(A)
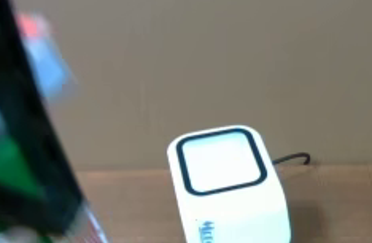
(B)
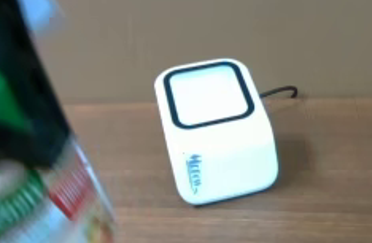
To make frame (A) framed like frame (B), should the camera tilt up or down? down
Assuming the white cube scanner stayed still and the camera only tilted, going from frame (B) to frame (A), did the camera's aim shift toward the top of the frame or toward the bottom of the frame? toward the top of the frame
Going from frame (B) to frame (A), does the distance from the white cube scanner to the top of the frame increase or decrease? increase
